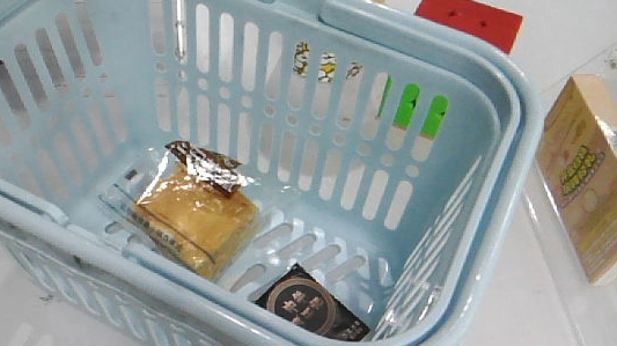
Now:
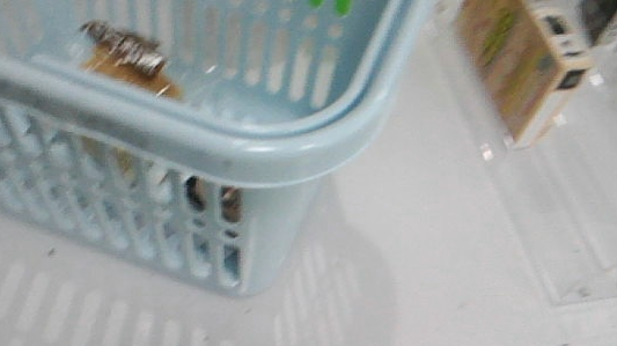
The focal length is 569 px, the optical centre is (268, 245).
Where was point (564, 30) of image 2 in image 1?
out of view
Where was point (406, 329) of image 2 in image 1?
out of view
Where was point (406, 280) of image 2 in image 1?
out of view
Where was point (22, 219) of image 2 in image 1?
[98, 319]
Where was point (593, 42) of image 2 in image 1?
out of view
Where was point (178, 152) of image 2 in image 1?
out of view
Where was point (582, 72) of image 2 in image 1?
out of view
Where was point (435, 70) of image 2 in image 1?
hidden
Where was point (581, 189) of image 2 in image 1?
out of view
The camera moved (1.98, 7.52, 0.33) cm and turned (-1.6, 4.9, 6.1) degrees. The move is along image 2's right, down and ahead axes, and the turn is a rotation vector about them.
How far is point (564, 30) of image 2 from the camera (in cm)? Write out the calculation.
In image 1: out of view, so can't triangulate
Depth by eye ≈ 42.0 cm
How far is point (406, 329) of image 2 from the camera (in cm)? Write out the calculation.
In image 1: out of view, so can't triangulate
Depth by eye ≈ 38.6 cm
